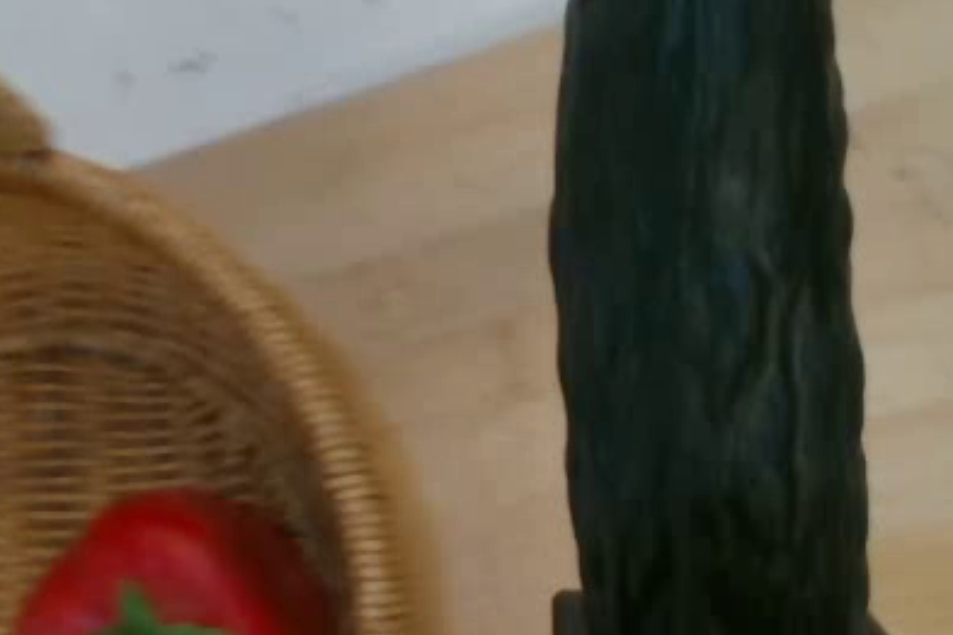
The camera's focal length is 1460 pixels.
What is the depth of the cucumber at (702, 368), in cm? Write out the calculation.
Actual span ≈ 2.9 cm
Opposite edges: (561, 379), (861, 356)
Span in pixels = sqrt((861 - 561)^2 + (379 - 356)^2) = 301 px
Distance = focal length * actual span / span in pixels = 1460 * 2.9 / 301 = 14.1 cm
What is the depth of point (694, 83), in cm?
13.3
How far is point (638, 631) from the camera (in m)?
0.145
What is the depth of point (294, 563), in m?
0.360
